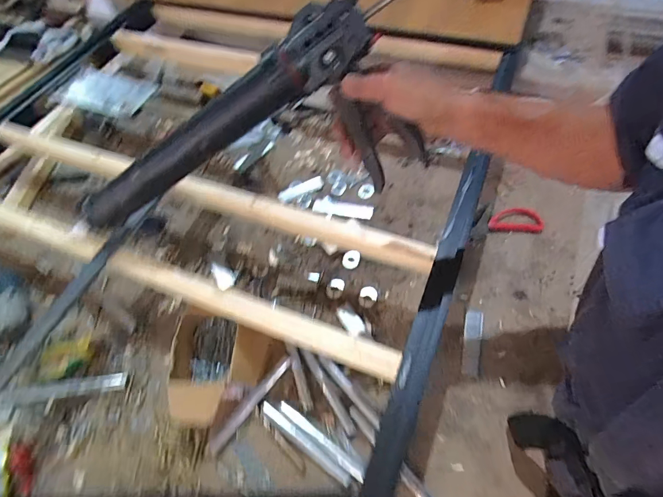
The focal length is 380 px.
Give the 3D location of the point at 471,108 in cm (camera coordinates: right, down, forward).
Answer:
(14.1, -14.1, 37.7)

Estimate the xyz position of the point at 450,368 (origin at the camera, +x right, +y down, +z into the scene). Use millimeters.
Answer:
(179, 180, 562)

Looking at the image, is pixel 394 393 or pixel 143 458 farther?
pixel 143 458

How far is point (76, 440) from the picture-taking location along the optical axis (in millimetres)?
552

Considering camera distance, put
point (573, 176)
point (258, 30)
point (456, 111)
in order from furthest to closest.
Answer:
point (258, 30) → point (573, 176) → point (456, 111)

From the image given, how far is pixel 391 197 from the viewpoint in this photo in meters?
0.76

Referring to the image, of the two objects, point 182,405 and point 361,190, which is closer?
point 182,405

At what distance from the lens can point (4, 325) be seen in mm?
616

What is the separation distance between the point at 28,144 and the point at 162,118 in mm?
267

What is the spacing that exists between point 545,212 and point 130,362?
0.76m

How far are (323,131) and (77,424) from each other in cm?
73.5

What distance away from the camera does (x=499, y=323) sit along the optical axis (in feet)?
1.96

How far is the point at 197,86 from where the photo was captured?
1.00 metres

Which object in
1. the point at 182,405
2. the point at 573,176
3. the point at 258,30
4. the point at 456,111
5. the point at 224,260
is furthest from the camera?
the point at 258,30

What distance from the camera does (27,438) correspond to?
562 mm

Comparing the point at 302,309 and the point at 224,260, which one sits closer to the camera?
the point at 302,309

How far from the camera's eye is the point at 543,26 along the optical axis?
38.34 inches

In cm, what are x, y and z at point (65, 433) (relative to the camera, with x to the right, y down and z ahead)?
(-39.5, 27.5, 56.4)

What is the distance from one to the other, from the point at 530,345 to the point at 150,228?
704mm

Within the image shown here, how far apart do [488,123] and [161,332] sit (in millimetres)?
576

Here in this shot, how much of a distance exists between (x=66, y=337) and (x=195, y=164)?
15.89 inches

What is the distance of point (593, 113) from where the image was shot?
0.40m

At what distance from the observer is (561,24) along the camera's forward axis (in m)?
1.00
